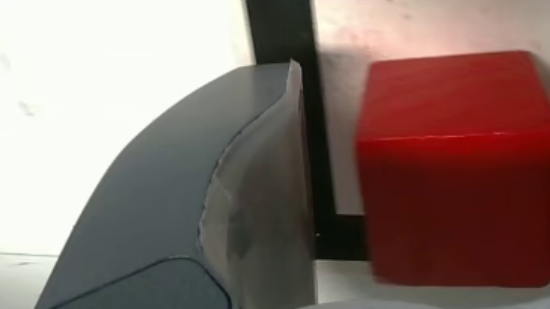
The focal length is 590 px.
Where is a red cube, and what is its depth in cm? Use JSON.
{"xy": [458, 142], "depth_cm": 11.3}
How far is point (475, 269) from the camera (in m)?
0.12
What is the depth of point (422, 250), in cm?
12.5
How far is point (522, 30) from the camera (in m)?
0.14
